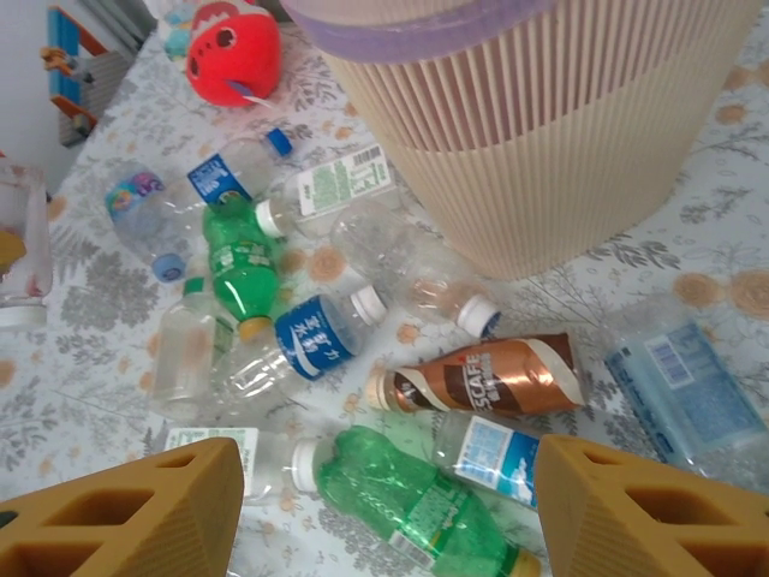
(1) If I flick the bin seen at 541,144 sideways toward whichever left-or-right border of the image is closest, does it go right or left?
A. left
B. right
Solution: B
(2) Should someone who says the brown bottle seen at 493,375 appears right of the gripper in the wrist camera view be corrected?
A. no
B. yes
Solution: A
